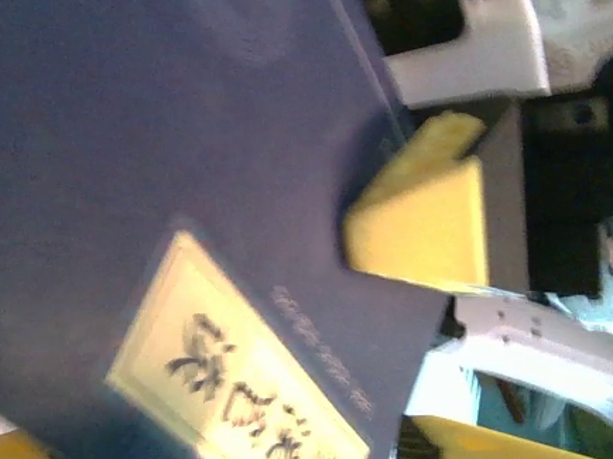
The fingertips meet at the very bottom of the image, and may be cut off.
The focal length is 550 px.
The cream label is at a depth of 111 mm.
